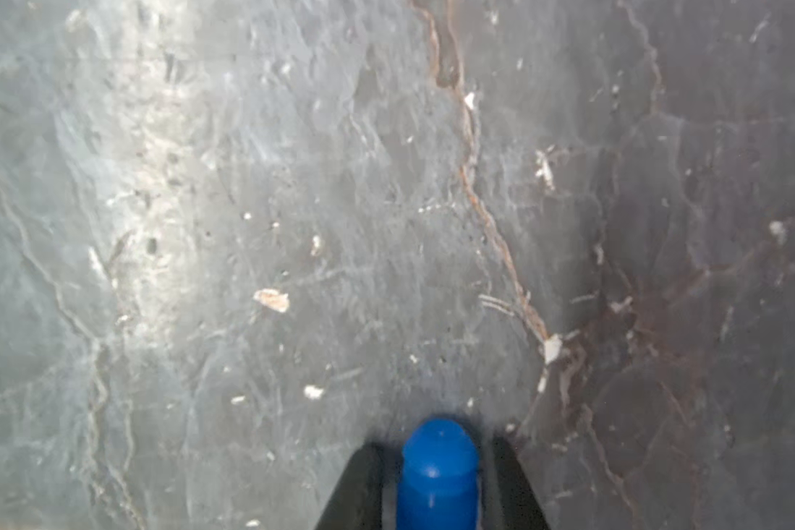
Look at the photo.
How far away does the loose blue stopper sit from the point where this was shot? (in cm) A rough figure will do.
9 cm
